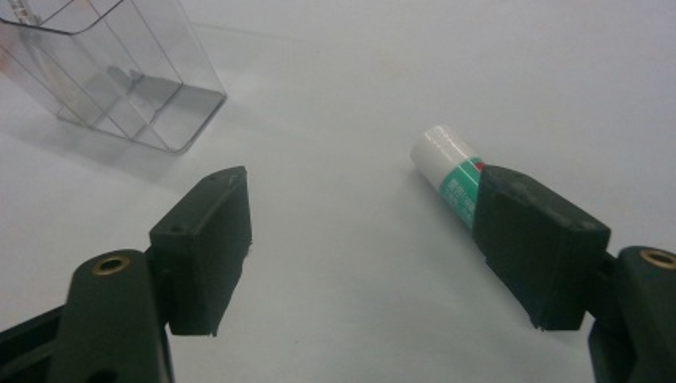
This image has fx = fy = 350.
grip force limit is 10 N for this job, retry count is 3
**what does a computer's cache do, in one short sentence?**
It keeps frequently used data close by so it can be accessed faster.

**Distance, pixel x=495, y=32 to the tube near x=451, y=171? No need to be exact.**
15 cm

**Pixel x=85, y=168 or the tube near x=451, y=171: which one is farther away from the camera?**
pixel x=85, y=168

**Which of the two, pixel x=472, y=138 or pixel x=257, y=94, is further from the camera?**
pixel x=257, y=94

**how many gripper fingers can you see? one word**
two

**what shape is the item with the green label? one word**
cylinder

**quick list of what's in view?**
gripper fingers, glue stick, clear plastic holder, white table

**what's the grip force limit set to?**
10 N

